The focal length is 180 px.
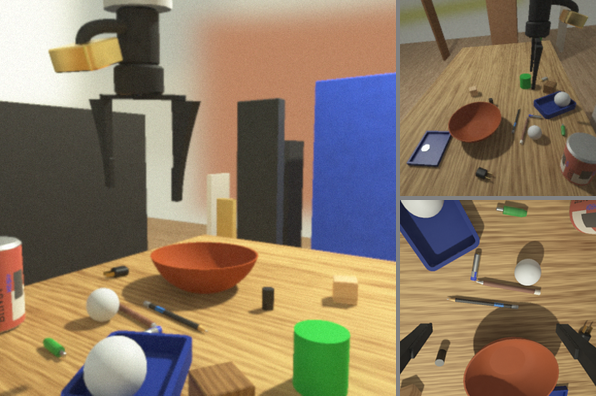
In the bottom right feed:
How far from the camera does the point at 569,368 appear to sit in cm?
41.1

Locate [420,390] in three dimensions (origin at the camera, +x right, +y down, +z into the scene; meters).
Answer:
(-0.170, 0.203, 0.391)

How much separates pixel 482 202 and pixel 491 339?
0.244 meters

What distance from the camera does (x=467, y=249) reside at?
26.9cm

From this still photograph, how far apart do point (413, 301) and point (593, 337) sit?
1.197 ft

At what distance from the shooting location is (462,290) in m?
0.316

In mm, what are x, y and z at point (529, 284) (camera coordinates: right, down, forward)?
(50, -21, 289)

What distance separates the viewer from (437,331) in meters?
0.341

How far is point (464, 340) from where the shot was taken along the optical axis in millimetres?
355

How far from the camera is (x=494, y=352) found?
0.369m

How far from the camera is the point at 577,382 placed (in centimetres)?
43.1

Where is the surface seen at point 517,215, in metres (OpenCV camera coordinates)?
(0.029, -0.124, 0.272)

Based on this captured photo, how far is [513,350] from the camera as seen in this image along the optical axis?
37.1 cm

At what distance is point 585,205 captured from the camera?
241 mm

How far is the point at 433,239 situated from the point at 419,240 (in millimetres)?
22
